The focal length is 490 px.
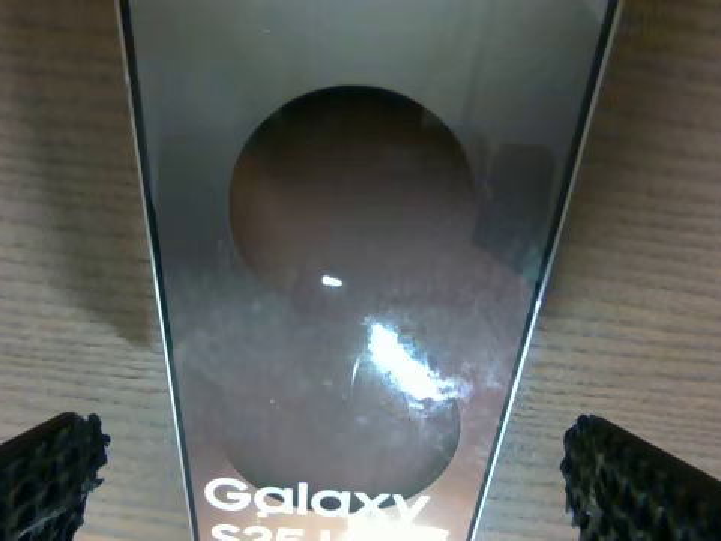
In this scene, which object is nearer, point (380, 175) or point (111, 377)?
point (380, 175)

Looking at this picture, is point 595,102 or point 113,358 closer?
point 595,102

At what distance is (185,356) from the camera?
0.338 ft

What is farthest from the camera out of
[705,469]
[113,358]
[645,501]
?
[705,469]

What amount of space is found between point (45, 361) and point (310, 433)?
66mm

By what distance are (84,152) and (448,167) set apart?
69 millimetres

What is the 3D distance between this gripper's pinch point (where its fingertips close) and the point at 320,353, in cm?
1.8

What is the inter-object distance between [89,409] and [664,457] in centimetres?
12.4

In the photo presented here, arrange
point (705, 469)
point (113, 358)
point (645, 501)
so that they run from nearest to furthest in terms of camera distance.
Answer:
point (645, 501) → point (113, 358) → point (705, 469)

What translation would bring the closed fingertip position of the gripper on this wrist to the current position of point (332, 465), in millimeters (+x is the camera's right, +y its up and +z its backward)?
(-1, -14, -24)

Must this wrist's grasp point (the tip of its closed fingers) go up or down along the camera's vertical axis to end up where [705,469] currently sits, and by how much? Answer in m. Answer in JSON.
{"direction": "down", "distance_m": 0.021}

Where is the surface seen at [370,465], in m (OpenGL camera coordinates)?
(0.002, -0.048, -0.119)

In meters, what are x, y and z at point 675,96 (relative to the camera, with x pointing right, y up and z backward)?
(0.058, 0.032, -0.093)

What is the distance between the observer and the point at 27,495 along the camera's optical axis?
0.075 metres

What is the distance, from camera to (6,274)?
102 millimetres

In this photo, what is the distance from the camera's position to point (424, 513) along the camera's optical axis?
0.422 feet

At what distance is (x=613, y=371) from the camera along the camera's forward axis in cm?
12.2

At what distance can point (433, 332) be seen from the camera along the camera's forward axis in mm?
102

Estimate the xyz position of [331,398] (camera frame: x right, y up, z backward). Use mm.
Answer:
(-7, -29, -109)

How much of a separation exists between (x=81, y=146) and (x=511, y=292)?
0.089 metres

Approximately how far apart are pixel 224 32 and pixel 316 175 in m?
0.027

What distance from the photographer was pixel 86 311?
4.21 inches

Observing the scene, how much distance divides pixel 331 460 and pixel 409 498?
0.024 m

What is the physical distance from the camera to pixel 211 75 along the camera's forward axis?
0.257 ft

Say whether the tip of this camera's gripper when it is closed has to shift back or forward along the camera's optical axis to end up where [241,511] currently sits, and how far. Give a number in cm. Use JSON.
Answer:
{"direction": "forward", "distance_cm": 3.1}

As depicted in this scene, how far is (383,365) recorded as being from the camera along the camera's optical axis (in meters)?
0.106
